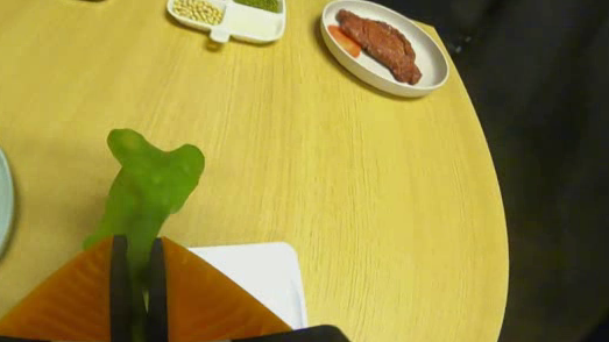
**Please determine whether the table at (318, 168) is closer to the camera than the white tray at (260, 271).
Options: No | Yes**
No

**The surface at (291, 265) is how far from the camera?
Options: 0.054 m | 0.095 m | 0.169 m | 0.300 m**
0.300 m

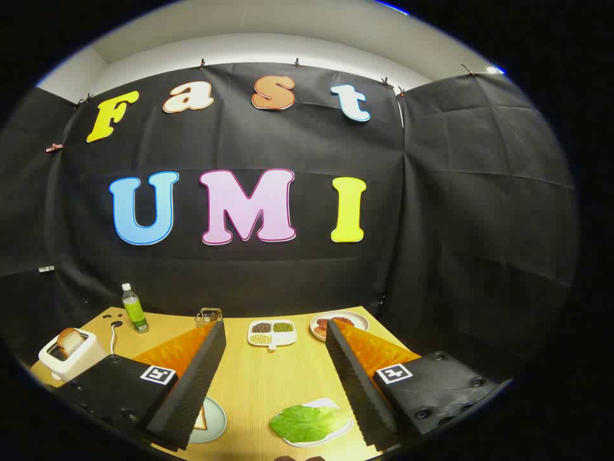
**Please determine whether the surface at (373, 266) is closer to the camera than the surface at (240, 113).
Options: No | Yes**
No

**The surface at (196, 139) is how far from the camera?
Options: 0.210 m | 0.685 m | 0.379 m | 1.238 m**
0.685 m

